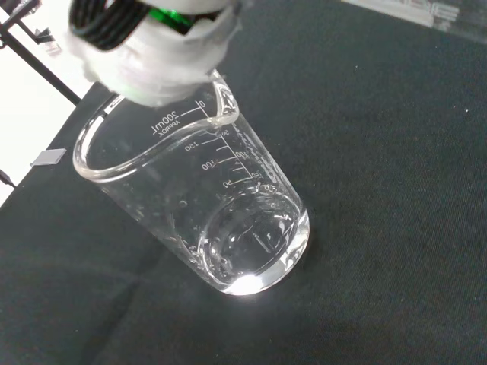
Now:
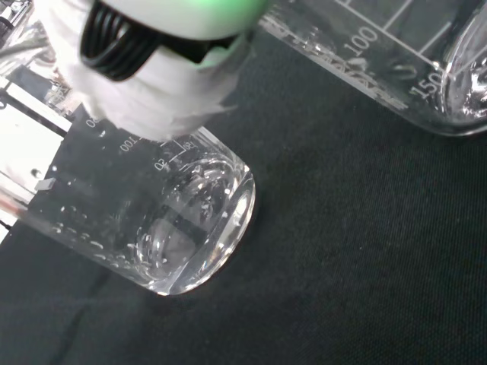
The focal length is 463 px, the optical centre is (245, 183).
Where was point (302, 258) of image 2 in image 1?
[353, 295]
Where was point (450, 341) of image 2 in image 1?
out of view
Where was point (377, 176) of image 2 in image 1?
[418, 247]
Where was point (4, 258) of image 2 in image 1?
[19, 211]
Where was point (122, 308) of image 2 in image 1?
[177, 294]
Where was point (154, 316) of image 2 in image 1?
[212, 309]
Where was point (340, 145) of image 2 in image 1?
[387, 211]
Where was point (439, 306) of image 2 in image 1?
[459, 355]
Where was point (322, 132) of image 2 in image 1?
[371, 194]
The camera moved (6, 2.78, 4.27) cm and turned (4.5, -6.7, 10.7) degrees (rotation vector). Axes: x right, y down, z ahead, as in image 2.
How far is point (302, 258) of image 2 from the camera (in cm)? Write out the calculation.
Same point in image 1: (353, 295)
Lens distortion: small
Corrected for the turn = (353, 295) rotated by (-4.5, 6.7, -10.7) degrees = (439, 310)
Disparity in x = 439 − 302 = 137 px
Pixels from centre = 439 − 245 = 194 px
Depth = (focal length × move right − pixels from centre × move ahead) / disparity = (463 × 6 − 194 × 4.27) / 137 = (2778 − 828.38) / 137 = 1949.62 / 137 = 14.2 cm
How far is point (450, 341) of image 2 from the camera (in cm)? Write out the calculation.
Same point in image 1: out of view, so can't triangulate
Depth by eye ≈ 9.9 cm
